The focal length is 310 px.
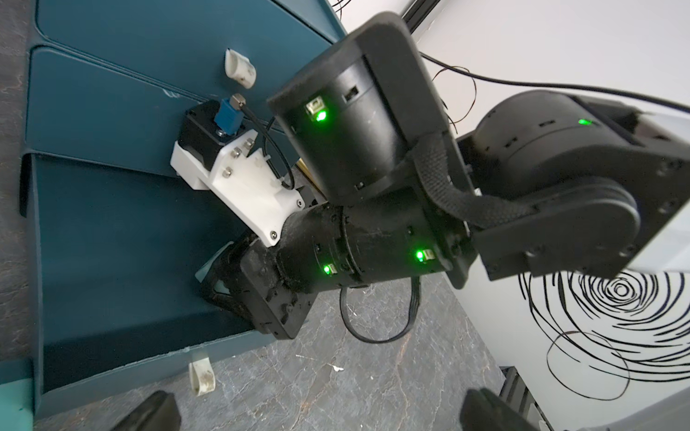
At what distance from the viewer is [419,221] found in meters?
0.15

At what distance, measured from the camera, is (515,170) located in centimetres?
13.4

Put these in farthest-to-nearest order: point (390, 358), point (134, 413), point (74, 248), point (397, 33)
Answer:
point (390, 358) → point (74, 248) → point (397, 33) → point (134, 413)

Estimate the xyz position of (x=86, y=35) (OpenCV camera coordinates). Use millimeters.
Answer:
(-129, -83, 147)

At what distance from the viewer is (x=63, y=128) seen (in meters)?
0.17

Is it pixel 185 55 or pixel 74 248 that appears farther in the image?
pixel 74 248

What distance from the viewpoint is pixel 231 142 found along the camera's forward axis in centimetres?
19.6

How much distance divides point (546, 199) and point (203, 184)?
191mm

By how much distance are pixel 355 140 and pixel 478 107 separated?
26.44 inches

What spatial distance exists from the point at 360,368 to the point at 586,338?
0.49 metres

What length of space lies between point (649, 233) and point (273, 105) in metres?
0.16

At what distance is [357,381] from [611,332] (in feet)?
1.70

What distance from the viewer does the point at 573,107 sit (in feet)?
0.49

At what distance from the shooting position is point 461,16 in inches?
28.60

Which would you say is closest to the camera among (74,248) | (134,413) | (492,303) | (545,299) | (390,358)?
(134,413)

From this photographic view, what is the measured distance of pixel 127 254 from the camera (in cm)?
25.3

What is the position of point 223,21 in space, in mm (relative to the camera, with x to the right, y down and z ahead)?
(-68, -101, 171)

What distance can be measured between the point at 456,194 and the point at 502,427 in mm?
82

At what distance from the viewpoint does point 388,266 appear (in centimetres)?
17.0

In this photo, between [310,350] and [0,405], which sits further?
[310,350]

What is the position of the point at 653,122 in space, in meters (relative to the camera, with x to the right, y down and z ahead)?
(0.132, -0.037, 0.147)

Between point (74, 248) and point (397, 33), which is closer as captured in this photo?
point (397, 33)

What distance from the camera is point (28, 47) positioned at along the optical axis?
0.461ft
